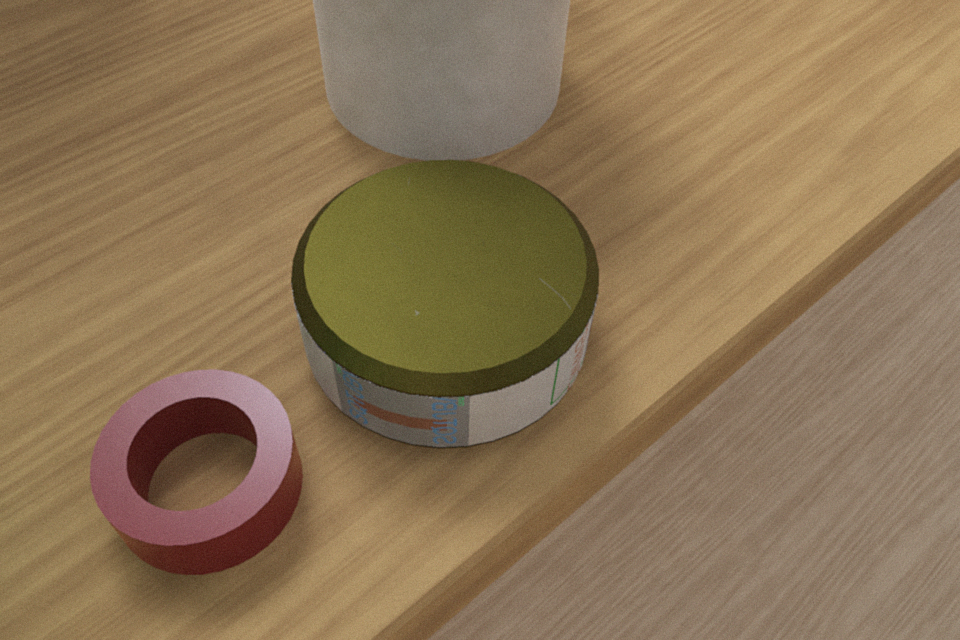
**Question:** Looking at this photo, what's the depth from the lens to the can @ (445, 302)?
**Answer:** 22.4 cm

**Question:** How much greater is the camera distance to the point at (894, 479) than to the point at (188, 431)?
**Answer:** 81.5 cm

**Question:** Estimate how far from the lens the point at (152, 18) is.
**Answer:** 35.5 cm

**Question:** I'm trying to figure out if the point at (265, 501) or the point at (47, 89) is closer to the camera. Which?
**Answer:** The point at (265, 501)

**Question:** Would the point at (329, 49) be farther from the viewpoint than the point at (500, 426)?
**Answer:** Yes

